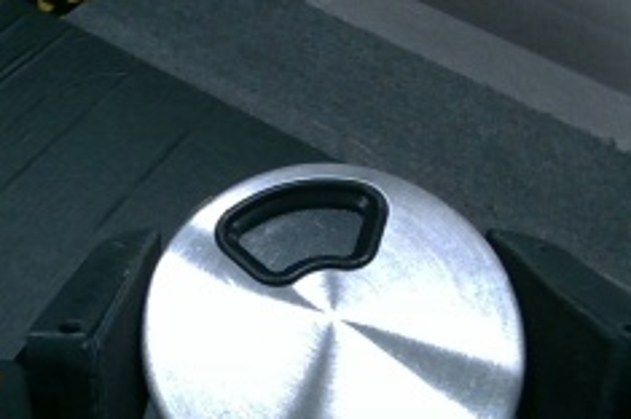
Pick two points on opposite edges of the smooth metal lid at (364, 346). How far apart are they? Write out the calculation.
Real span ≈ 5.3 cm
Edges: (146, 346), (522, 346)
Span in the image = 522 − 146 = 376 px
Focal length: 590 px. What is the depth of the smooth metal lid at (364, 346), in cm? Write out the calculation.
Distance from the camera = focal length × real span ÷ span in the image = 590 × 5.3 ÷ 376 = 8.3 cm
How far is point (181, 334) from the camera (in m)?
0.08
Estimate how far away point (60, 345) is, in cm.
7.1
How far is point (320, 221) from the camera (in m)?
0.10
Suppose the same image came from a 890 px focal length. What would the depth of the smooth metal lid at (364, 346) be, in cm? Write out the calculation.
Distance from the camera = focal length × real span ÷ span in the image = 890 × 5.3 ÷ 376 = 12.5 cm
